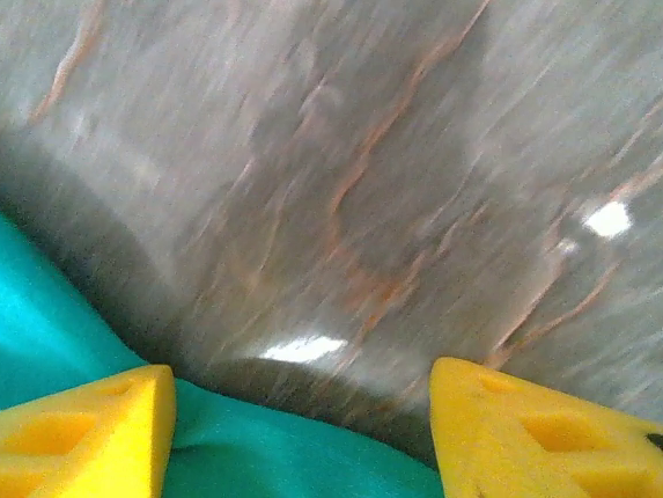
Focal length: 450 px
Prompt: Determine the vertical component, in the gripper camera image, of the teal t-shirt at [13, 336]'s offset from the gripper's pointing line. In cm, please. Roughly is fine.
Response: Up 1cm.

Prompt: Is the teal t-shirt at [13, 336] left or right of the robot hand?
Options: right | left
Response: left

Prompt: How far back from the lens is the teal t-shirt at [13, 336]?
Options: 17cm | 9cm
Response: 9cm

